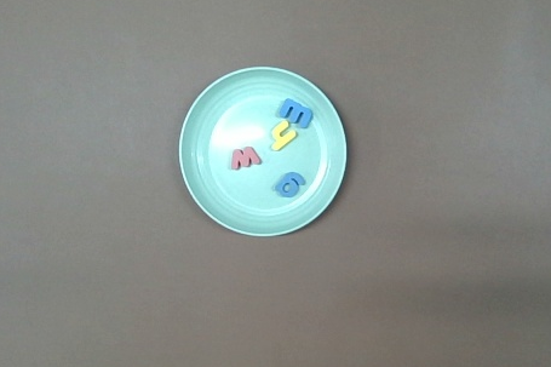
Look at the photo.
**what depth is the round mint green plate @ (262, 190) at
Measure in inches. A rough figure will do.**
23 inches

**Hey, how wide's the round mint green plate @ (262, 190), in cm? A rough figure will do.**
20 centimetres

